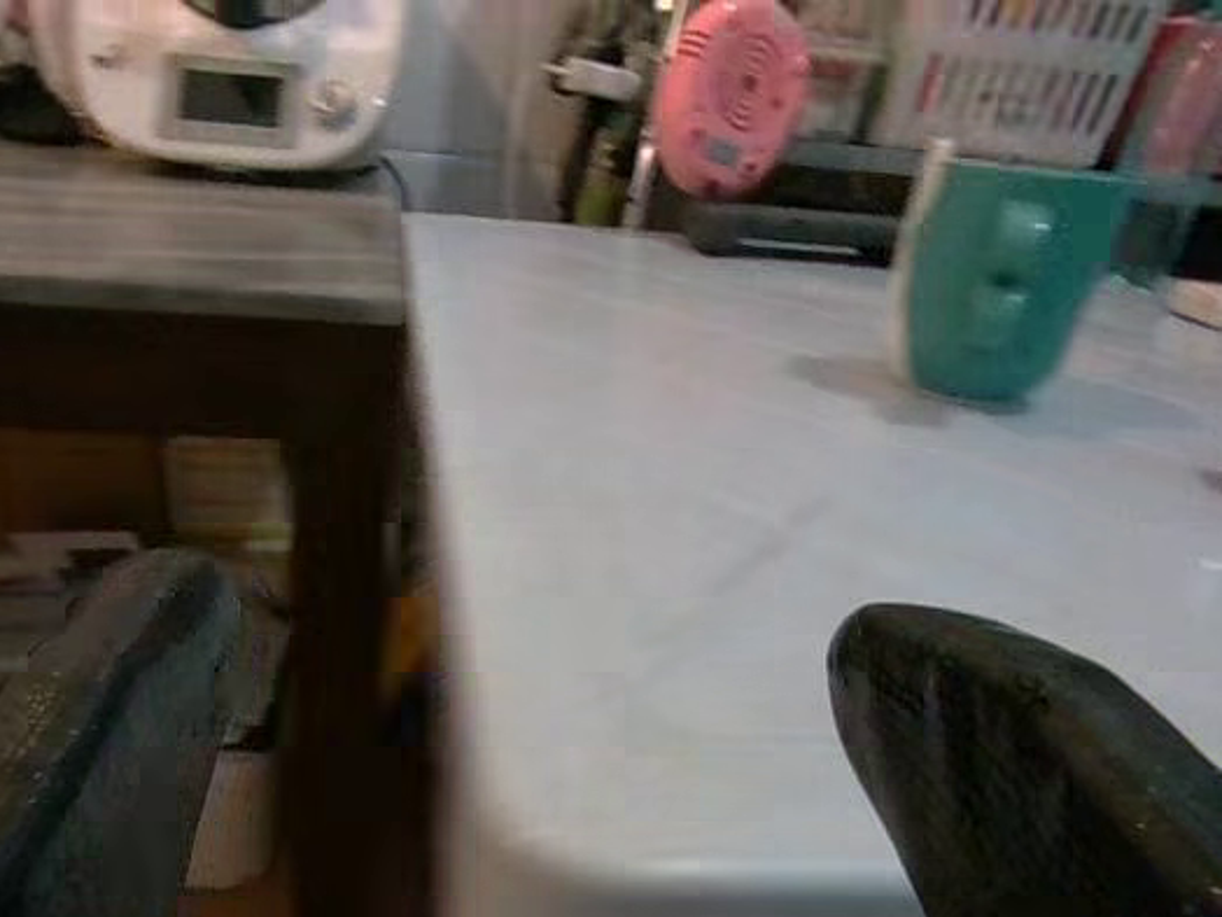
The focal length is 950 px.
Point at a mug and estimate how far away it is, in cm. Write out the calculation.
Location: (987, 276)
Opposite edges: (968, 402), (1027, 166)
Size in the image = sqrt((1027 - 968)^2 + (402 - 166)^2) = 243 px
Physical size ≈ 9.3 cm
Depth = focal length * physical size / size in the image = 950 * 9.3 / 243 = 36.4 cm
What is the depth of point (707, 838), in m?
0.149
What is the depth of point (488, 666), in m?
0.192
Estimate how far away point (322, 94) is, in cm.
83.3
